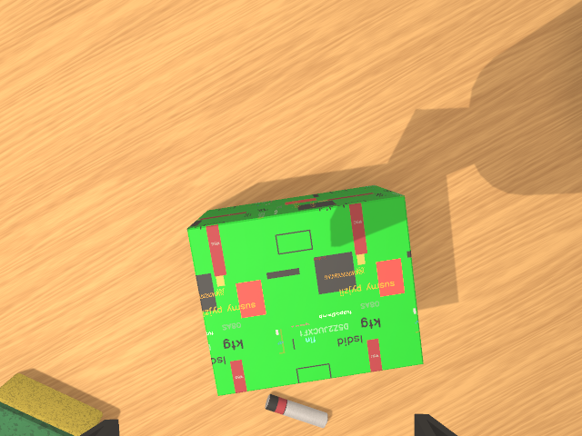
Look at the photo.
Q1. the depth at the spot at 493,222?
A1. 31.6 centimetres.

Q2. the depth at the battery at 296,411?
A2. 32.1 centimetres.

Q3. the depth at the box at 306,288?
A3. 24.1 centimetres.

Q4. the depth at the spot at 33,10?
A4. 28.6 centimetres.

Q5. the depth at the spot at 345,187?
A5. 30.9 centimetres.

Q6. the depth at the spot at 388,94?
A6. 30.1 centimetres.

